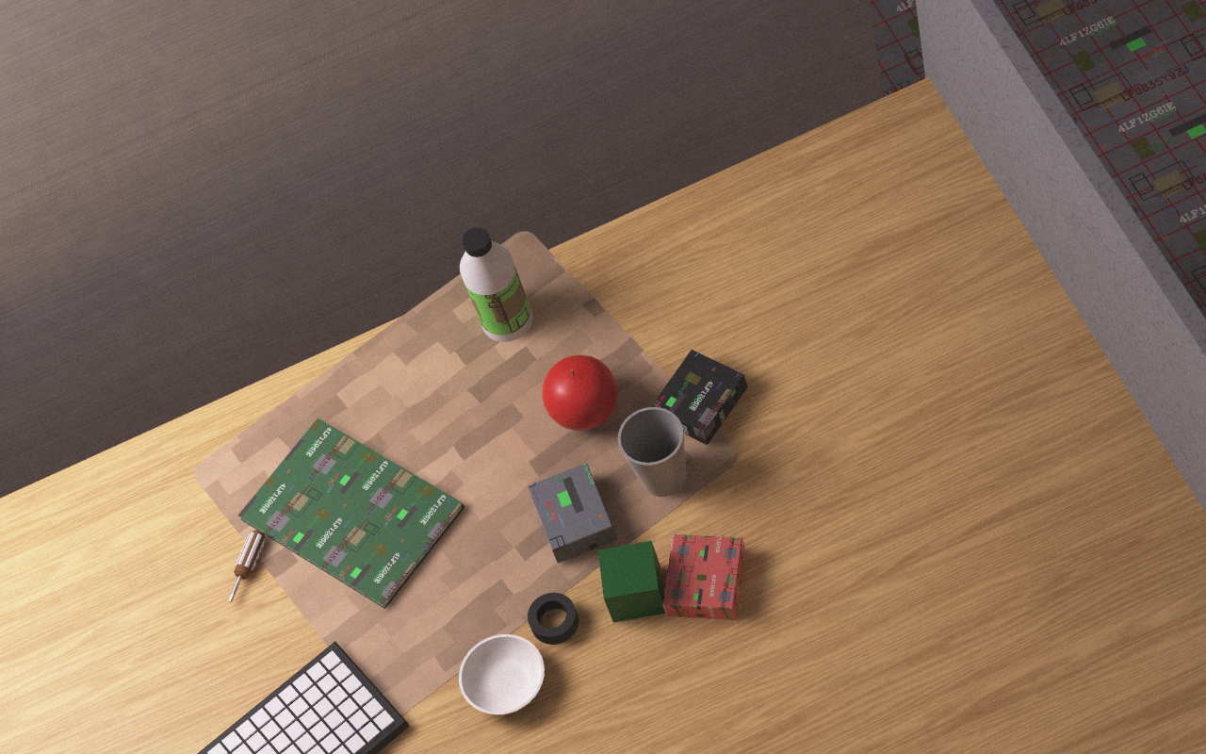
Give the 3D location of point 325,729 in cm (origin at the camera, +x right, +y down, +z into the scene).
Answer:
(-29.0, 36.7, 288.6)

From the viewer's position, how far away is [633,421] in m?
2.935

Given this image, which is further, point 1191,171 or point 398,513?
point 1191,171

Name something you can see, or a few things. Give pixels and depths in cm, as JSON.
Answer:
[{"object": "cup", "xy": [655, 450], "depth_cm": 298.4}]

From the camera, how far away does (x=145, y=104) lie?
10.030 feet

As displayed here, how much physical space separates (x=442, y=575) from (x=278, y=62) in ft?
1.990

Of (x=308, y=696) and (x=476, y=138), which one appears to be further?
(x=476, y=138)

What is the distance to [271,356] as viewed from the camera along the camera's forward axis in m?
3.510

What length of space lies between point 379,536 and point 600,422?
0.887 feet

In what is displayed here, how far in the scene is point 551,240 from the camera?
3.552 meters

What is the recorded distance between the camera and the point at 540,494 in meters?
2.967

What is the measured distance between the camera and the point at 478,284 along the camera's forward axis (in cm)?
301.4

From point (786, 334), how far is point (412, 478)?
0.442 metres

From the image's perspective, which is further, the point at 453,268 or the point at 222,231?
the point at 453,268

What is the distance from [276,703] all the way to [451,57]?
78.7cm

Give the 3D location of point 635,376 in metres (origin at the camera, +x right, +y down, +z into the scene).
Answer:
(0.036, -0.001, 3.059)

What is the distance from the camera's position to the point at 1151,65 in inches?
152.93

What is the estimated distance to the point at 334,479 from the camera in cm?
304.7
